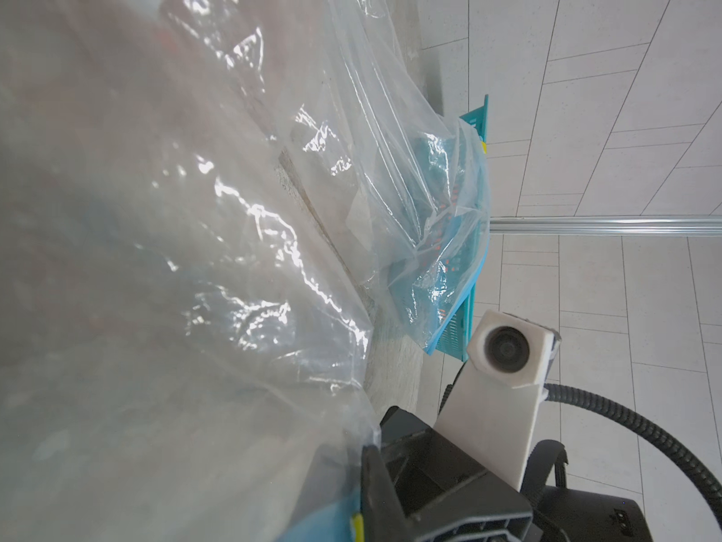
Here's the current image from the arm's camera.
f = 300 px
How far away from the viewer does the surface at <684, 23> sit?
(A) 7.5 inches
(B) 35.9 inches
(C) 16.4 inches
(D) 78.3 inches
Answer:
C
what depth is the surface at <313, 482> at
(A) 3.5 inches
(B) 6.9 inches
(C) 13.4 inches
(D) 26.1 inches
Answer:
A
The surface at <580, 235> is how far from the surface at <313, 482>?
(A) 51.3 inches
(B) 35.5 inches
(C) 24.6 inches
Answer:
B
am i right that the surface at <546, 239> is further from camera than the surface at <291, 520>
(A) No
(B) Yes
Answer:
B
Is the separation between the surface at <508, 460> and the camera under 3 inches?
(A) No
(B) Yes
Answer:
A
Estimate the distance between the camera and the surface at <580, 235>.
(A) 16.7 inches
(B) 30.6 inches
Answer:
B
Tell me the distance from the camera to the surface at <607, 323>.
(A) 26.9 inches
(B) 15.8 inches
Answer:
A
